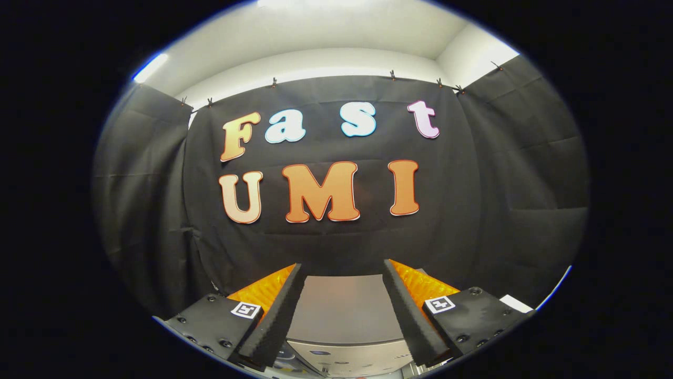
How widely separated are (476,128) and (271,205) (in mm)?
1468

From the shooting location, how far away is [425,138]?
880mm

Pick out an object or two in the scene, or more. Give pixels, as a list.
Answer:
- washing machine (344, 308)

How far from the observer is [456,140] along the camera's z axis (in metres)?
0.879

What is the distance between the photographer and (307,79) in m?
0.931

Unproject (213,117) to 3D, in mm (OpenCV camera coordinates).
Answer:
(-988, -699, 917)

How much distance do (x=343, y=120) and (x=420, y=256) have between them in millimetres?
1010

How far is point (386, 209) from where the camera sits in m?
0.878

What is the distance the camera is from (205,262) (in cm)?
83.5

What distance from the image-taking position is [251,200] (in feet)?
2.907

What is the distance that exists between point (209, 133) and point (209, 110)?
29.9cm

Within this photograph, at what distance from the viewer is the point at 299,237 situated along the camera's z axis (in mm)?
890

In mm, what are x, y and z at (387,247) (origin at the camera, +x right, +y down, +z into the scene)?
(250, 318, 885)

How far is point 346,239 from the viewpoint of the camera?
88.6 cm

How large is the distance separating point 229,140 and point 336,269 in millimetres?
1140

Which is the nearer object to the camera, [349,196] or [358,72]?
[349,196]

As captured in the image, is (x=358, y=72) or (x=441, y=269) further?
(x=358, y=72)
